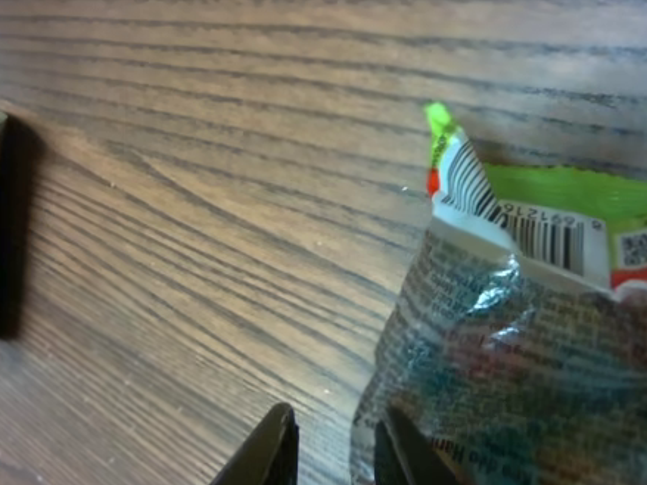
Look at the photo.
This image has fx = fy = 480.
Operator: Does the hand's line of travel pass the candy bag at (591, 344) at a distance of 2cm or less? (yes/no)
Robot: no
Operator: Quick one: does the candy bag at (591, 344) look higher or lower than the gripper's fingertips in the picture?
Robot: higher
